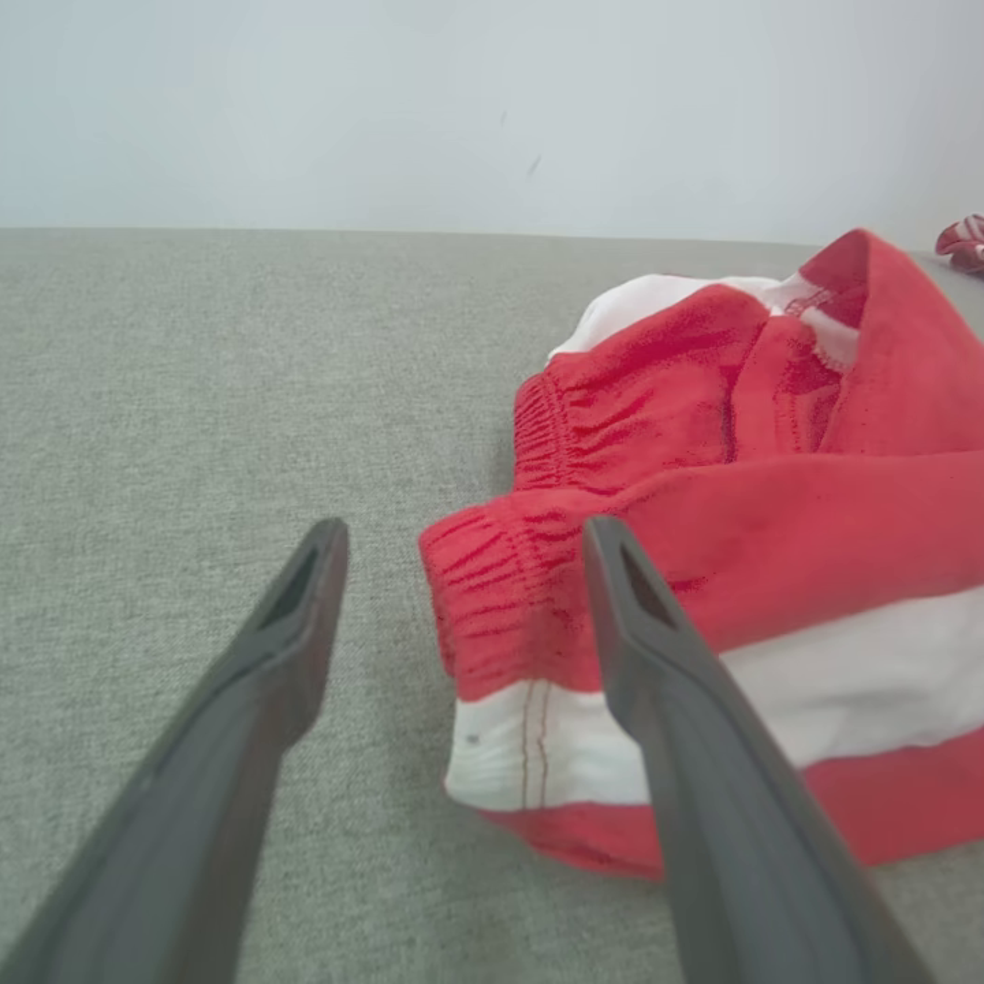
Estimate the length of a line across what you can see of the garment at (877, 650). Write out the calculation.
Physical size ≈ 17.4 cm
Edges: (795, 274), (922, 853)
Size in pixels = √((922 − 795)² + (853 − 274)²) = 593 px
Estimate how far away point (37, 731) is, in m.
0.14
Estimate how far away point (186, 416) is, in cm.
21.9
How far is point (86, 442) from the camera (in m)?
0.21
